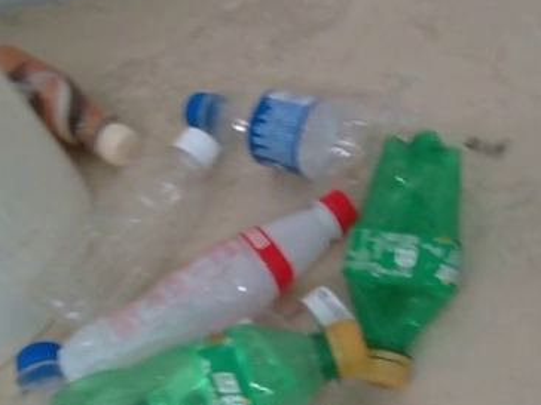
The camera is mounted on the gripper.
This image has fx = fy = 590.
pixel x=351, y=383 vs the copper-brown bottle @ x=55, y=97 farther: The copper-brown bottle @ x=55, y=97
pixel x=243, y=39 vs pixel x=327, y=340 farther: Pixel x=243, y=39
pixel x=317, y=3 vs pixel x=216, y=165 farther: Pixel x=317, y=3
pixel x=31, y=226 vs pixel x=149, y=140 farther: Pixel x=149, y=140
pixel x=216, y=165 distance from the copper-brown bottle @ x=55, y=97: 14.6 centimetres
